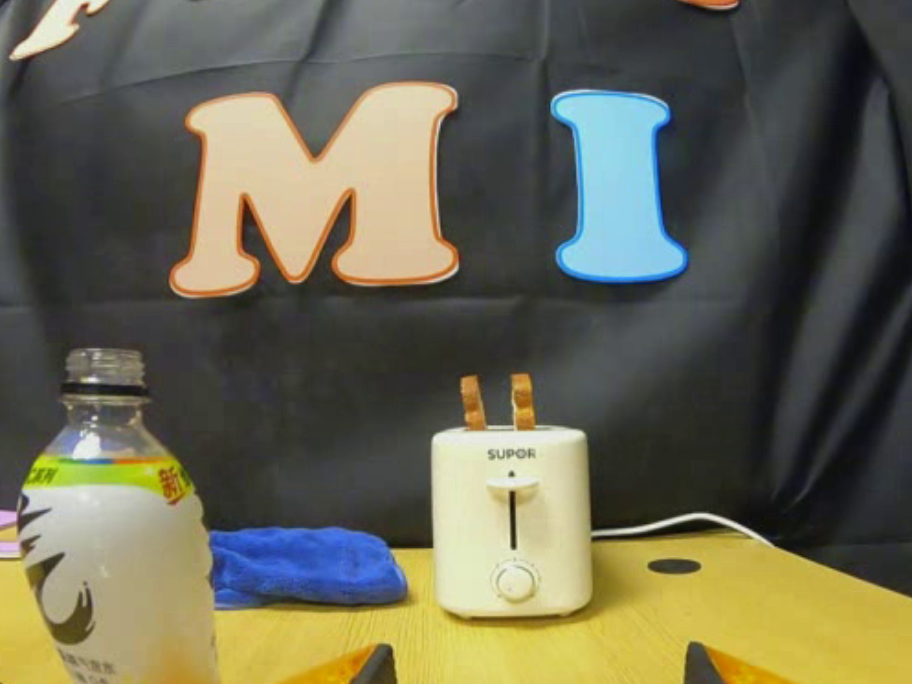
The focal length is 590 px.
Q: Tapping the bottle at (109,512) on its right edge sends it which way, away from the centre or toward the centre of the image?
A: Away from the centre
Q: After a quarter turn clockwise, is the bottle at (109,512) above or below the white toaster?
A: Above
